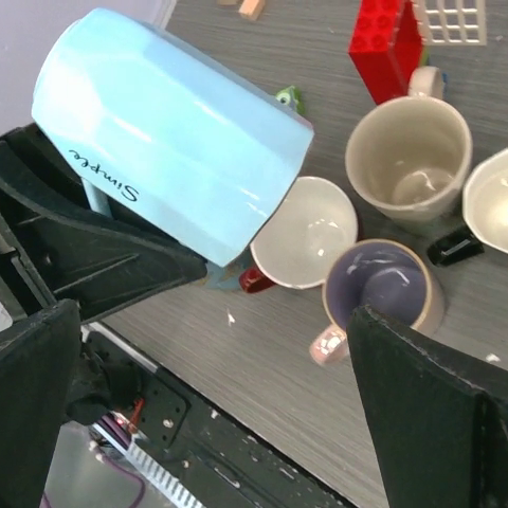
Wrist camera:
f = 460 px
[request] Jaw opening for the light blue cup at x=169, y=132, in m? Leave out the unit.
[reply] 0.072
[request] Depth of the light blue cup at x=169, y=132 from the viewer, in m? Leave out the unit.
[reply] 0.183
